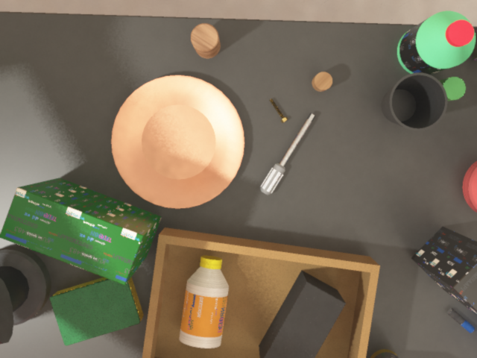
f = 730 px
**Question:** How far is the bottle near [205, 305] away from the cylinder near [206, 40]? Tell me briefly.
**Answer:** Straight line: 14.0 inches.

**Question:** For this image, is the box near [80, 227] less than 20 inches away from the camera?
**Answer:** no

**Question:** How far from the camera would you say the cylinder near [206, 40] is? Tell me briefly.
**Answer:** It's about 37.4 inches away.

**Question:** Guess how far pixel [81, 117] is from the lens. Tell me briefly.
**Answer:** It's about 41.0 inches away.

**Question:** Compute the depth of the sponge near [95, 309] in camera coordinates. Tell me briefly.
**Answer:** The camera is 40.1 inches from the sponge near [95, 309].

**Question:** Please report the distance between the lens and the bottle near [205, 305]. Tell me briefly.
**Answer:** 39.2 inches from the camera.

